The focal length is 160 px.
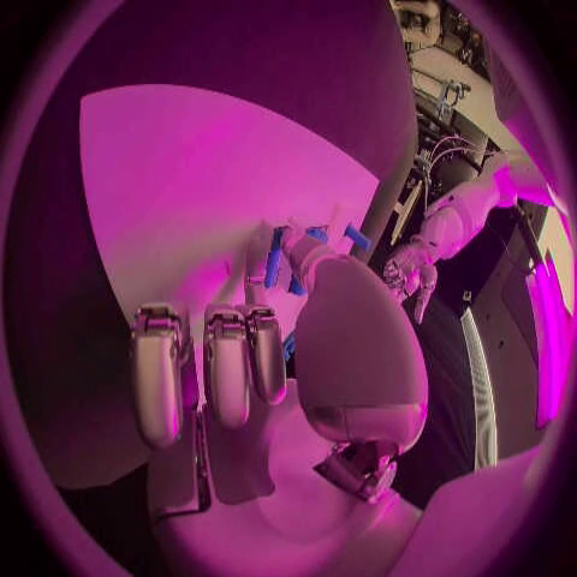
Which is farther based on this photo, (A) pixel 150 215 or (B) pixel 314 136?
(B) pixel 314 136

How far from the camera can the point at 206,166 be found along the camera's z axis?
0.075 metres

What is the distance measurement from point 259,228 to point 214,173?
5.6 cm

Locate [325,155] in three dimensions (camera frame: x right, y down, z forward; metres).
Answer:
(0.041, -0.106, 0.137)

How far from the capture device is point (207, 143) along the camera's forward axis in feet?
0.223

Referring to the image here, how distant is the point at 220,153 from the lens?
0.251ft

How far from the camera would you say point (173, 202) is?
72mm

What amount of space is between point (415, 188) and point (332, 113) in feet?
5.497

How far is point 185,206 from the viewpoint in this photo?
0.078 meters

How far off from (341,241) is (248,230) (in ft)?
0.680

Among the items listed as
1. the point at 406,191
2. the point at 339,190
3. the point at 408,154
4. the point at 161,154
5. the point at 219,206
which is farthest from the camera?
the point at 406,191

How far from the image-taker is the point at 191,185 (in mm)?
75

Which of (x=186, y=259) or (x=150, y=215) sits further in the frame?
(x=186, y=259)

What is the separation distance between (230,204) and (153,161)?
5.4 centimetres

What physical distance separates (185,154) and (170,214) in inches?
1.10

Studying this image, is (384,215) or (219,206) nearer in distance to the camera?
(219,206)

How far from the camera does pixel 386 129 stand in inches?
7.70

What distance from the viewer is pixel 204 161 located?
73 mm

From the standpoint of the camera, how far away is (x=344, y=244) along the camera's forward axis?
11.78 inches

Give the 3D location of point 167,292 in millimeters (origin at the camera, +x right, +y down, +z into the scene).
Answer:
(-82, 2, 96)

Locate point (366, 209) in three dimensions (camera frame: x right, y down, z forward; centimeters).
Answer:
(17.4, -13.4, 30.2)

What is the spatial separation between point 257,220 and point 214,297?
0.065 meters

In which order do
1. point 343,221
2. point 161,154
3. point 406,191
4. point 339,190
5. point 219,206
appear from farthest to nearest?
point 406,191 → point 343,221 → point 339,190 → point 219,206 → point 161,154
